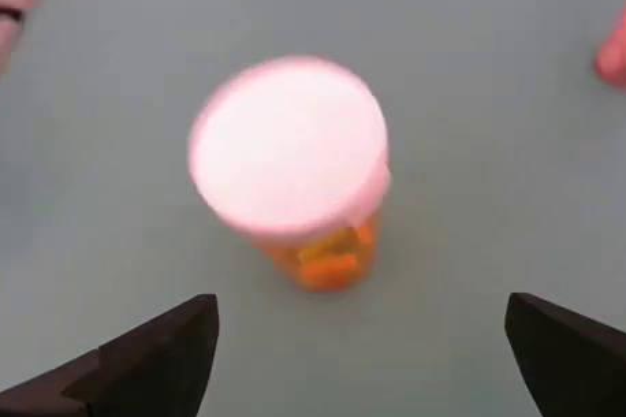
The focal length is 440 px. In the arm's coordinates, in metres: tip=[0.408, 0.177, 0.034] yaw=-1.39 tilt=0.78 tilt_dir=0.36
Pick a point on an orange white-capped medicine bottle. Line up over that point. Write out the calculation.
Orange white-capped medicine bottle: pixel (287, 137)
Going straight down, the gripper lands at: (371, 338)
Error right in the image ≈ -0.014 m
Error up in the image ≈ 0.034 m
Image right, in the arm's axes = (cos(yaw), sin(yaw)) = (cos(-1.39), sin(-1.39)) = (0.180, -0.984)
Image up, in the arm's axes = (-sin(yaw), cos(yaw)) = (0.984, 0.180)
Move = error right × image right + error up × image up = -0.014 × (0.180, -0.984) + 0.034 × (0.984, 0.180) = (0.031, 0.020) m
Target = tip + move = (0.408, 0.177) + (0.031, 0.020) = (0.439, 0.197) m
Length of the move = √(0.031² + 0.020²) = 0.037 m
Lined up to begin with (within 0.02 m)? 0.037 ≥ 0.02, so no
